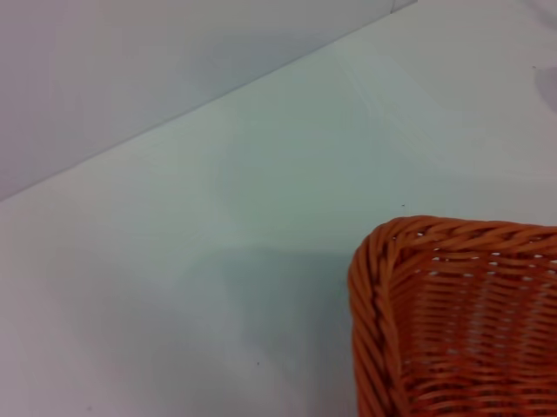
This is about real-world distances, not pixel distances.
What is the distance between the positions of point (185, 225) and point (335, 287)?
0.096 m

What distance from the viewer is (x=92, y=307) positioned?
11.01 inches

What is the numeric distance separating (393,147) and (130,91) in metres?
0.182

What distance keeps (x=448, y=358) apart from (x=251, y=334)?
0.338 ft

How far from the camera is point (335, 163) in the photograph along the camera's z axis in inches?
14.21

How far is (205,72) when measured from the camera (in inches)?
13.95

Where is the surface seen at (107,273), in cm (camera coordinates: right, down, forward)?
(-9.1, 3.4, 29.3)

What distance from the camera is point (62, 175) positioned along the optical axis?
0.330 m

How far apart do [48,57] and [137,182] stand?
0.093 meters

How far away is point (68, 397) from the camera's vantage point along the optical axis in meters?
0.250

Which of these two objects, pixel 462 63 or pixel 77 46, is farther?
pixel 462 63

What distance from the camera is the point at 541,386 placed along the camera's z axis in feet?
0.891

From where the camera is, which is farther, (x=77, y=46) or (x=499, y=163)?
(x=499, y=163)

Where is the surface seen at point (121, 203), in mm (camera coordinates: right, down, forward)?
(-92, -4, 323)

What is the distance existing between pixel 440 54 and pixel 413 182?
0.155m

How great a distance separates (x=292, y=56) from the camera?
1.347 ft

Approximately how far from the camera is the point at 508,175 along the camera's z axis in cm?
36.8

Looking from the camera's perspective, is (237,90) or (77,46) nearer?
(77,46)

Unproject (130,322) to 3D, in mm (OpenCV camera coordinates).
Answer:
(-73, 58, 276)

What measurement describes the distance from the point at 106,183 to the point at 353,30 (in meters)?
0.249

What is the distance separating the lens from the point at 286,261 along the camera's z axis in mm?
308
